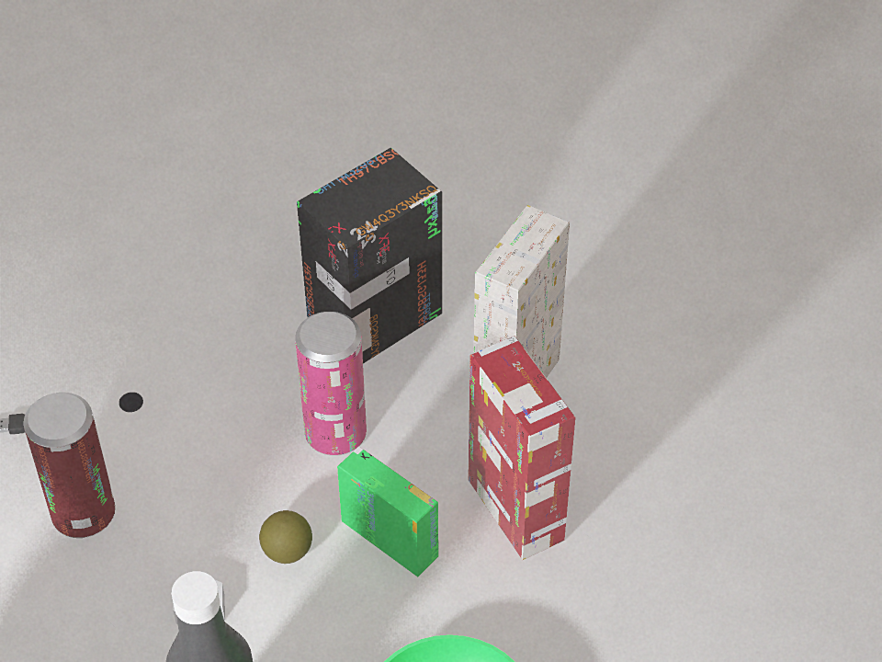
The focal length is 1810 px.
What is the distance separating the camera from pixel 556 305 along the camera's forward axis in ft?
5.01

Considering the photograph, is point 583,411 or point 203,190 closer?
point 583,411

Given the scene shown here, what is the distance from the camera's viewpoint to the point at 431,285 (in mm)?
1595

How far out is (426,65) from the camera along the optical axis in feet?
6.07

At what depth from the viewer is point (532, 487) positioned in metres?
1.39

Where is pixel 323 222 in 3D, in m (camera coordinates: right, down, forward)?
(-0.097, -0.090, 1.493)

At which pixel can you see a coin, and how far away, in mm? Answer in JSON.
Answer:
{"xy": [130, 402], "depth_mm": 1571}

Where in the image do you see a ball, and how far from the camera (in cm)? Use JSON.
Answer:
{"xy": [286, 537], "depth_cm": 143.7}

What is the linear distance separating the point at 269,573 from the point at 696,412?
1.296 feet

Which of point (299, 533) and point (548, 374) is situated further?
point (548, 374)

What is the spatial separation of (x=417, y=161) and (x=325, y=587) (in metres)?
0.49

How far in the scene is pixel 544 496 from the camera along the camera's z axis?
4.631 feet

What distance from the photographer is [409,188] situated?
4.976ft

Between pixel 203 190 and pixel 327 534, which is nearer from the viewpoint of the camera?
pixel 327 534

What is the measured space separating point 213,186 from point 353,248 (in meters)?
0.31

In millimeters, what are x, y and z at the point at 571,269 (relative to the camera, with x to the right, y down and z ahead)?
(121, -56, 1671)

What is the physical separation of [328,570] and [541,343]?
0.865 feet

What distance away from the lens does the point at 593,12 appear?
190.4 centimetres

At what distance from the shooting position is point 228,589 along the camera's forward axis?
4.761 feet
